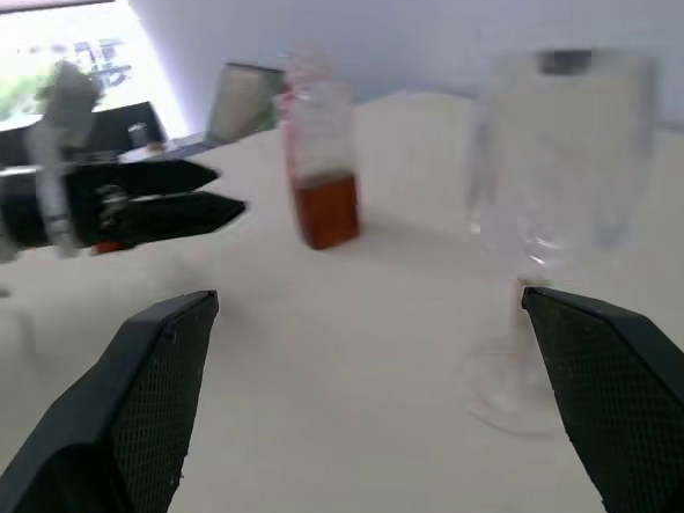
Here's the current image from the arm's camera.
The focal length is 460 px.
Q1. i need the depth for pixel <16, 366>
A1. Pixel <16, 366> sits about 0.311 metres away.

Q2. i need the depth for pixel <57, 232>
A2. Pixel <57, 232> sits about 0.271 metres away.

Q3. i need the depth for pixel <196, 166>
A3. Pixel <196, 166> sits about 0.342 metres away.

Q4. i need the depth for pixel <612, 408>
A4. Pixel <612, 408> sits about 0.073 metres away.

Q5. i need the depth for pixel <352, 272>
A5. Pixel <352, 272> sits about 0.369 metres away.

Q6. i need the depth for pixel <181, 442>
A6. Pixel <181, 442> sits about 0.077 metres away.

